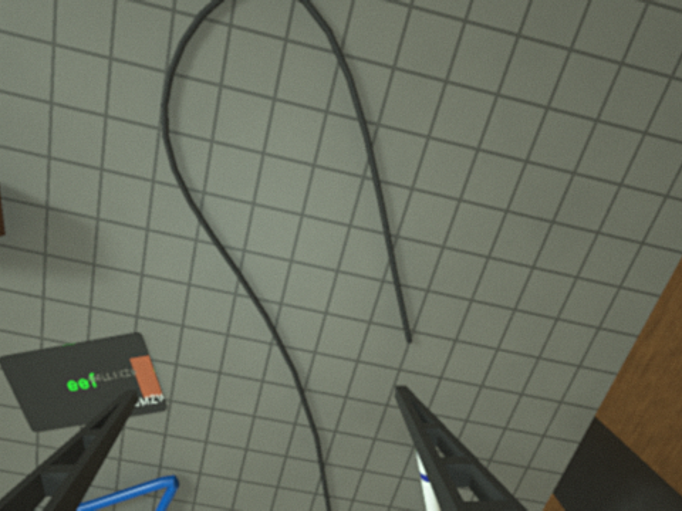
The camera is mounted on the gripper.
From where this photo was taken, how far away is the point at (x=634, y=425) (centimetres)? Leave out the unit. 132.0
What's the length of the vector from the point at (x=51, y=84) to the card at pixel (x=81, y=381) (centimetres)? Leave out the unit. 16.0
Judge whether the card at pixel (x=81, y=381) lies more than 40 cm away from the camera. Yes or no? No.
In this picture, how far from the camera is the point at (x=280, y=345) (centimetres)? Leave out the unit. 21.1
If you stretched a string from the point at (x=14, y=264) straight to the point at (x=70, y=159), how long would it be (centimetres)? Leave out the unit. 6.7
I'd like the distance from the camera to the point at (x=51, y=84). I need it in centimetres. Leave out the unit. 16.2
